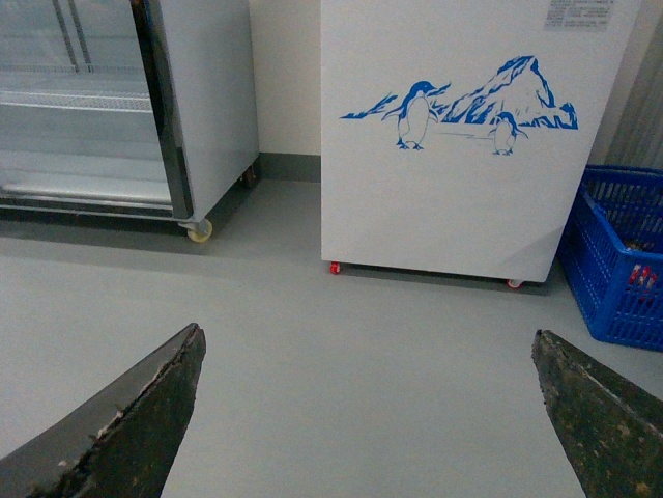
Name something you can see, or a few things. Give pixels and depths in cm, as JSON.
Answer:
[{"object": "fridge", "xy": [456, 136], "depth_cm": 74.1}]

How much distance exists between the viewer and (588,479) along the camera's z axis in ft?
0.27

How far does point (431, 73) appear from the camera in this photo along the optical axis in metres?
0.70

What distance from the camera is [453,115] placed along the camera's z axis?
72.5 centimetres

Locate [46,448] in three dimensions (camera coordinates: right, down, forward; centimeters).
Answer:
(-4.3, 2.9, 6.1)

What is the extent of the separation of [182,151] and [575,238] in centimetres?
85.2

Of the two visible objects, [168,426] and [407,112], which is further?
[407,112]

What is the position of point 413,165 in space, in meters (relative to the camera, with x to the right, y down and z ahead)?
(0.157, -0.170, 0.784)

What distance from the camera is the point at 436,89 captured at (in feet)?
2.32

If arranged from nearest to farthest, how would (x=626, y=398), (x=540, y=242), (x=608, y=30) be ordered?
(x=626, y=398) < (x=608, y=30) < (x=540, y=242)

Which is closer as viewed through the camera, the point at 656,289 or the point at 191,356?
the point at 191,356

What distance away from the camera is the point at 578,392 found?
3.26 inches

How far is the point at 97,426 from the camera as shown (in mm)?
65

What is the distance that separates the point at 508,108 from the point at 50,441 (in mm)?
779

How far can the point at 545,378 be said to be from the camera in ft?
0.31

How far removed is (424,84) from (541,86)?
0.624 feet

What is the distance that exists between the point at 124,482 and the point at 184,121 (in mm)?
854

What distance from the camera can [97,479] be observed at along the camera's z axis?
0.06 m
